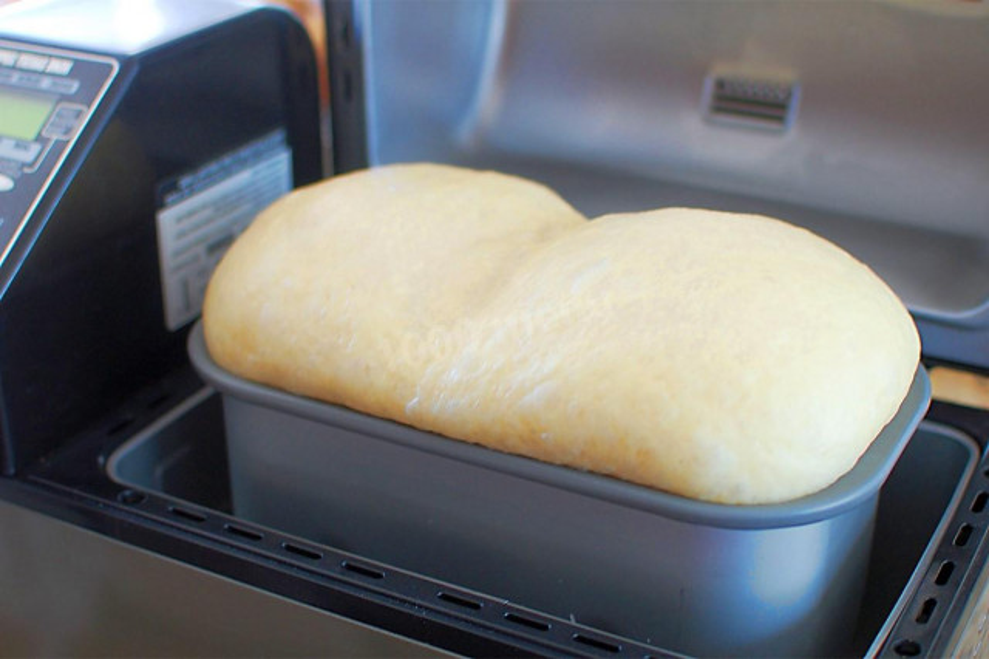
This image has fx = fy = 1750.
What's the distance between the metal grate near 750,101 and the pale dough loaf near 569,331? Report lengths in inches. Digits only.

6.5

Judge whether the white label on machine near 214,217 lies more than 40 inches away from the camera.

nope

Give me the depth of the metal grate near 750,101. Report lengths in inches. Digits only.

24.9

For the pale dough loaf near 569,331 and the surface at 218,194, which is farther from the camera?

surface at 218,194

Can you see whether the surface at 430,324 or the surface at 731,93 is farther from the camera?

surface at 731,93

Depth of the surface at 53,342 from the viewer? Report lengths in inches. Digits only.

22.4

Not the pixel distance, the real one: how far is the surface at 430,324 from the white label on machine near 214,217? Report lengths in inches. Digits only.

5.1

